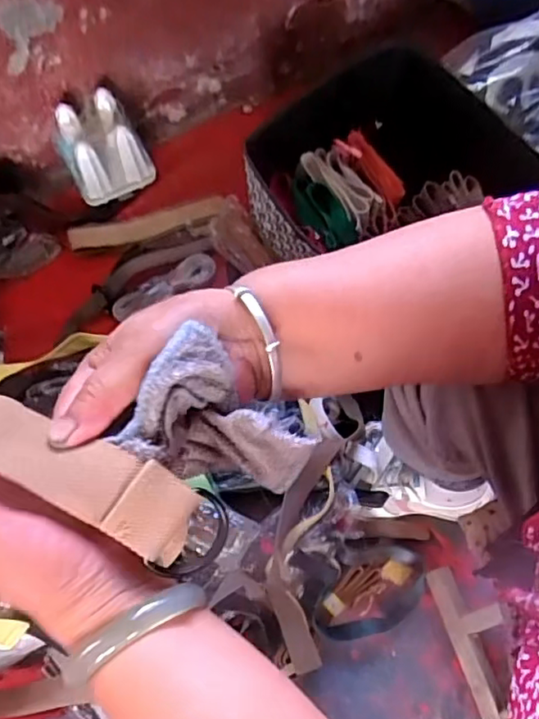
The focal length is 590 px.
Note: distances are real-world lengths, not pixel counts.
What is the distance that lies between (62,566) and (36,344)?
0.831 meters

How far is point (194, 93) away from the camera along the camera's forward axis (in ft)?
3.827

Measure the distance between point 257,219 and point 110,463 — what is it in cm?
76.2

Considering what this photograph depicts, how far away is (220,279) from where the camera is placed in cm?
105.1

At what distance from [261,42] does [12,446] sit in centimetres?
103.4

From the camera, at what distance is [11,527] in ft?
0.801

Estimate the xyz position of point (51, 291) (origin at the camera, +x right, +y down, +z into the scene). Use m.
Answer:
(-0.355, -0.090, 1.052)

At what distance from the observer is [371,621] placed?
27.59 inches

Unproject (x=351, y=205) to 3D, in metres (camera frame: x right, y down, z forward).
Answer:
(0.128, -0.215, 0.983)

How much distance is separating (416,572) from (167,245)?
0.657 meters

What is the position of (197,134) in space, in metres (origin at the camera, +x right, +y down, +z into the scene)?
(-0.117, -0.351, 1.134)

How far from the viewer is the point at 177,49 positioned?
108.6 cm

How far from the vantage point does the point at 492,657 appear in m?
0.695

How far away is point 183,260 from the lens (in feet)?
3.425

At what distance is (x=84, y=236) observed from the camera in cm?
105.2

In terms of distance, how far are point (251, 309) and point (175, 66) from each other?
903 mm

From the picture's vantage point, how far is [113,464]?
27.0cm
